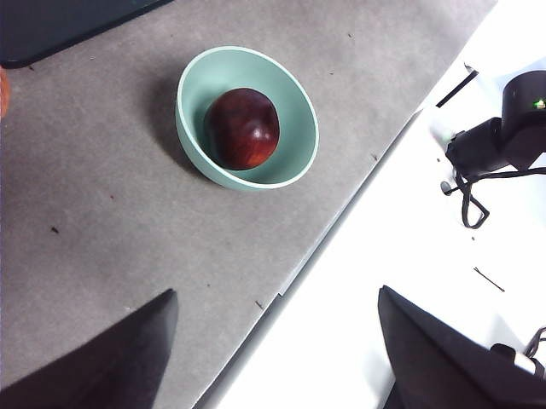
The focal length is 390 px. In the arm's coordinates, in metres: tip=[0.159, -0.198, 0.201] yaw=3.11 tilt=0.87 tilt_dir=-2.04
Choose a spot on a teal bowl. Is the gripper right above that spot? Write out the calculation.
Teal bowl: at (220, 70)
Going straight down, the gripper lands at: (166, 339)
Offset right in the image ≈ 0.014 m
Offset up in the image ≈ 0.215 m
Image right, in the arm's axes = (cos(yaw), sin(yaw)) = (cos(3.11), sin(3.11)) = (-1.000, 0.032)
Image up, in the arm's axes = (-sin(yaw), cos(yaw)) = (-0.032, -1.000)
Move = offset right × image right + offset up × image up = 0.014 × (-1.000, 0.032) + 0.215 × (-0.032, -1.000) = (-0.021, -0.215) m
Goal = tip + move = (0.159, -0.198) + (-0.021, -0.215) = (0.138, -0.413) m
Distance to move = √((-0.021)² + (-0.215)²) = 0.216 m
Lined up (within 0.02 m)? 0.216 ≥ 0.02, so no
